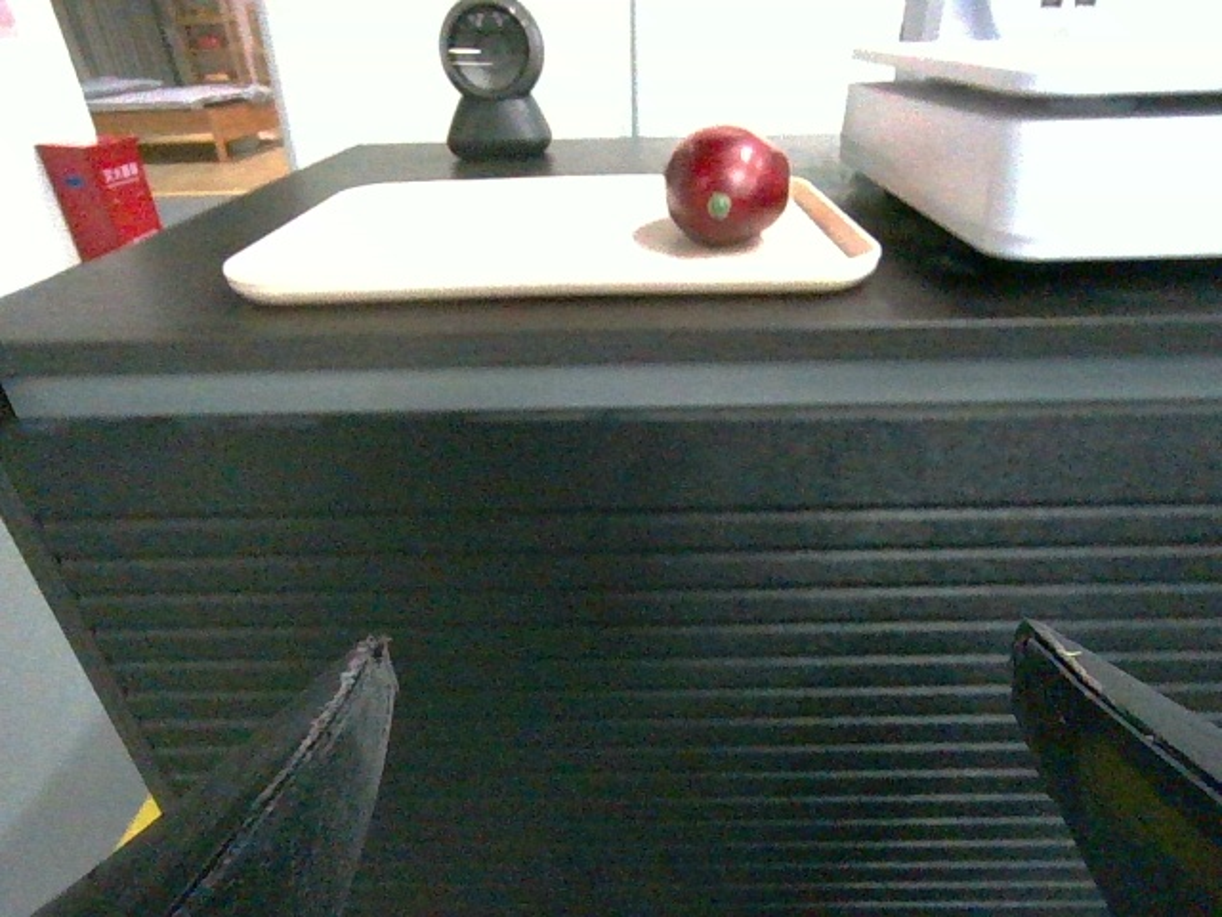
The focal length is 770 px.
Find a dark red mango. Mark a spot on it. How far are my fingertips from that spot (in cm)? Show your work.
Where the fingertips would meet: pixel (696, 649), depth ≈ 10.0 cm
Dark red mango: pixel (726, 186), depth ≈ 36.6 cm
Forward = object depth - fingertip depth = 36.6 - 10.0 = 26.6 cm
Right of the fingertips ≈ 3.8 cm
Down from the fingertips ≈ -16.1 cm
Total distance = sqrt(forward^2 + right^2 + down^2) = sqrt(26.6^2 + 3.8^2 + (-16.1)^2) = 31.3 cm
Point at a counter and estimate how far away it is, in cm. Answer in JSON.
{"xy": [571, 342], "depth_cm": 31.5}
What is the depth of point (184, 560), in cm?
36.3
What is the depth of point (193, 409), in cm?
33.3
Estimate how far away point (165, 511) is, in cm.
35.0
